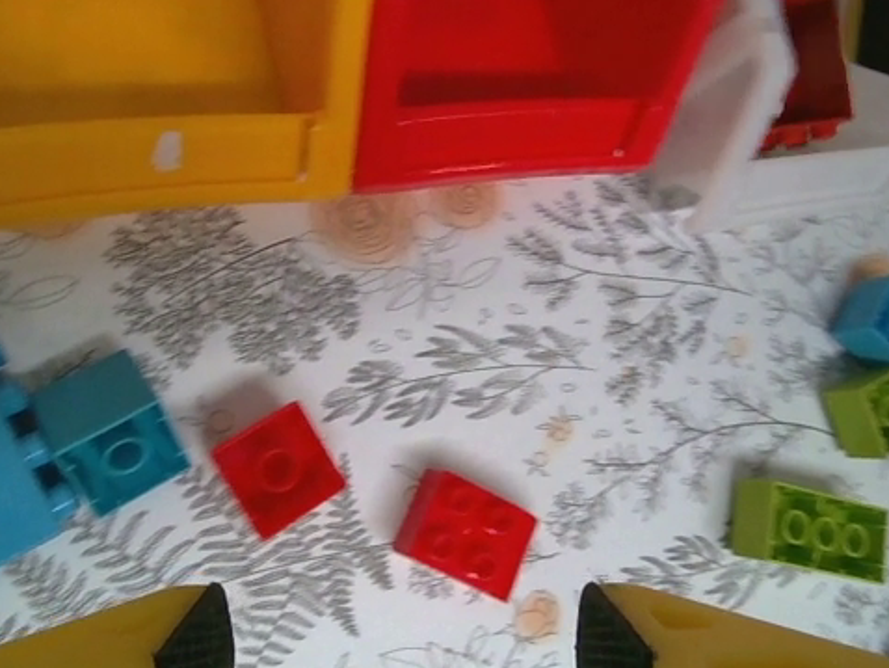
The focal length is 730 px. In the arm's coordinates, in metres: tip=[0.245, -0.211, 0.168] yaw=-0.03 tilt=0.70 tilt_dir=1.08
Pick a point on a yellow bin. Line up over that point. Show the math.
Yellow bin: at (69, 54)
Where the gripper would land: (236, 530)
Gap right in the picture: about -0.059 m
Gap up in the picture: about 0.154 m
Picture right, in the arm's axes = (cos(yaw), sin(yaw)) = (cos(-0.03), sin(-0.03)) = (1.000, -0.030)
Picture up, in the arm's axes = (-sin(yaw), cos(yaw)) = (0.030, 1.000)
Move = gap right * picture right + gap up * picture up = -0.059 * (1.000, -0.030) + 0.154 * (0.030, 1.000) = (-0.054, 0.156) m
New position = tip + move = (0.245, -0.211) + (-0.054, 0.156) = (0.191, -0.055) m
Distance to move = sqrt((-0.054)^2 + 0.156^2) = 0.165 m
Lined up already (within 0.02 m)? 0.165 >= 0.02, so no
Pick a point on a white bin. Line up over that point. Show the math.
White bin: at (739, 110)
Where the gripper would land: (236, 530)
Gap right in the picture: about 0.159 m
Gap up in the picture: about 0.140 m
Picture right, in the arm's axes = (cos(yaw), sin(yaw)) = (cos(-0.03), sin(-0.03)) = (1.000, -0.030)
Picture up, in the arm's axes = (-sin(yaw), cos(yaw)) = (0.030, 1.000)
Move = gap right * picture right + gap up * picture up = 0.159 * (1.000, -0.030) + 0.140 * (0.030, 1.000) = (0.163, 0.135) m
New position = tip + move = (0.245, -0.211) + (0.163, 0.135) = (0.408, -0.076) m
Distance to move = sqrt(0.163^2 + 0.135^2) = 0.212 m
Lined up already (within 0.02 m)? 0.212 >= 0.02, so no
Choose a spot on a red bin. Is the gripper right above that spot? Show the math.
Red bin: at (534, 36)
Where the gripper would land: (236, 530)
Gap right in the picture: about 0.114 m
Gap up in the picture: about 0.194 m
Picture right, in the arm's axes = (cos(yaw), sin(yaw)) = (cos(-0.03), sin(-0.03)) = (1.000, -0.030)
Picture up, in the arm's axes = (-sin(yaw), cos(yaw)) = (0.030, 1.000)
Move = gap right * picture right + gap up * picture up = 0.114 * (1.000, -0.030) + 0.194 * (0.030, 1.000) = (0.120, 0.191) m
New position = tip + move = (0.245, -0.211) + (0.120, 0.191) = (0.365, -0.020) m
Distance to move = sqrt(0.120^2 + 0.191^2) = 0.226 m
Lined up (within 0.02 m)? 0.226 >= 0.02, so no
